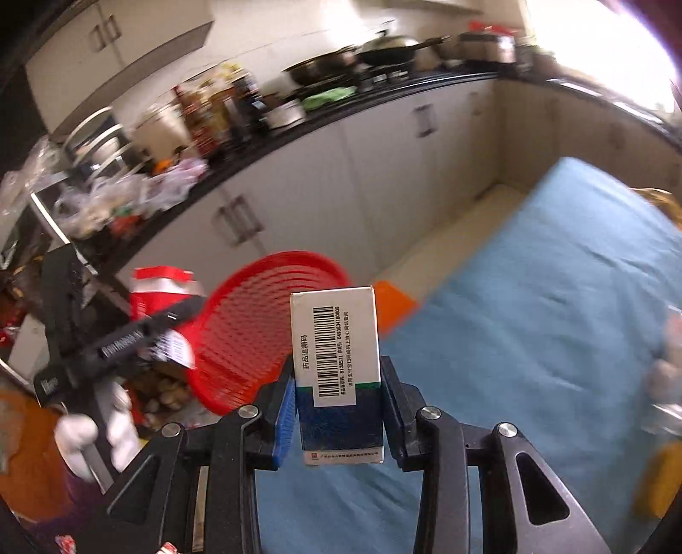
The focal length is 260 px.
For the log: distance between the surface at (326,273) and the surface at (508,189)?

Straight line: 1.638 m.

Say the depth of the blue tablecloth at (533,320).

Roughly 0.172 m.

